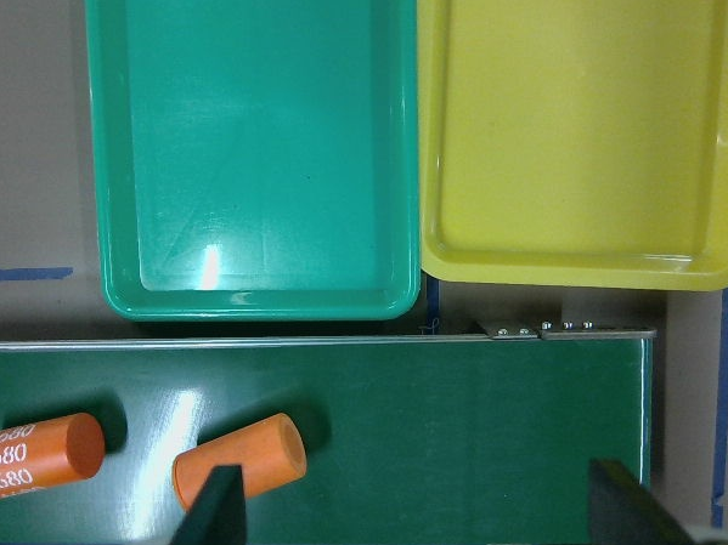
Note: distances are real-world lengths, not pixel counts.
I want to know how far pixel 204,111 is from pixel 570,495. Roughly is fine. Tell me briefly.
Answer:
The straight-line distance between pixel 204,111 and pixel 570,495 is 40 cm.
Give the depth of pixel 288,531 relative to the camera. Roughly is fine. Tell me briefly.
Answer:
Measured from the camera, pixel 288,531 is 42 cm away.
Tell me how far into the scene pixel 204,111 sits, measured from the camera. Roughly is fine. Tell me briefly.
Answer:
Along the camera's viewing axis, pixel 204,111 is 45 cm out.
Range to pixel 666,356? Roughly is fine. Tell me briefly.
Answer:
The z-distance from the camera to pixel 666,356 is 46 cm.
